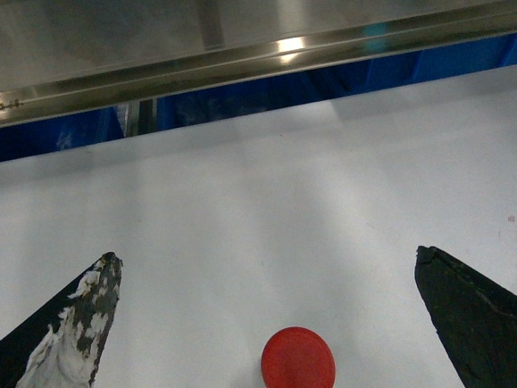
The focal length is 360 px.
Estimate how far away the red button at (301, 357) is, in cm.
18.3
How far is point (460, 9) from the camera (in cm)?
28.8
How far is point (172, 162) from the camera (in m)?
0.355
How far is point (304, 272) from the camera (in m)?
0.286
